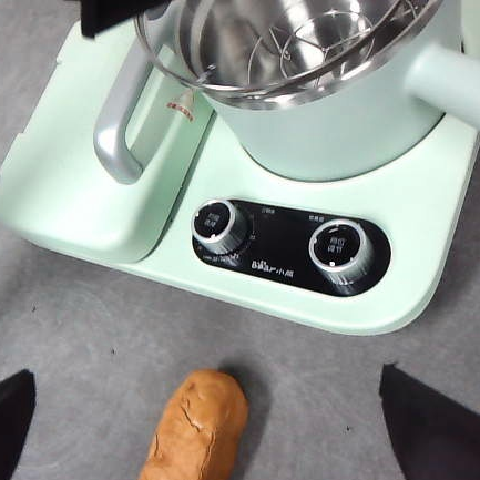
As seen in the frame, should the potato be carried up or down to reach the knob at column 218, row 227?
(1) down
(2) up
2
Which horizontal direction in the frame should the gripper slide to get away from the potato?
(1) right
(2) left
1
